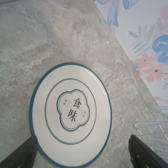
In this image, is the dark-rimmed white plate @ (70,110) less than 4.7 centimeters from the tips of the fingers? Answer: No.
